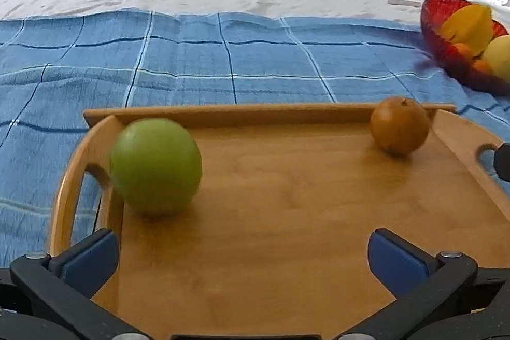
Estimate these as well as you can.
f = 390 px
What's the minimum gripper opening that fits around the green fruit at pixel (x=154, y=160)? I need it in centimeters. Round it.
Close to 6 centimeters.

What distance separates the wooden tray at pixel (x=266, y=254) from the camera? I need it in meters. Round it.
It's about 0.23 meters away.

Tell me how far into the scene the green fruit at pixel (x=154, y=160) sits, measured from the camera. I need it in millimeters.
Close to 230 millimeters.

